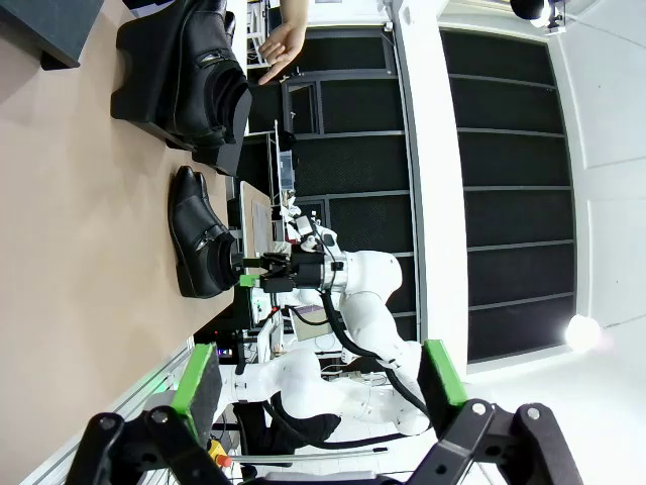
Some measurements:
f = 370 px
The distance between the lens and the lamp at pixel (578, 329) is 420.3 centimetres.
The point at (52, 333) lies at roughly 29.8 centimetres from the camera.
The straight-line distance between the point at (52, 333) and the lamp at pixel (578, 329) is 563.7 centimetres.
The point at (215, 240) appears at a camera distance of 70.7 centimetres.
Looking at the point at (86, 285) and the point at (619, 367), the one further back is the point at (619, 367).
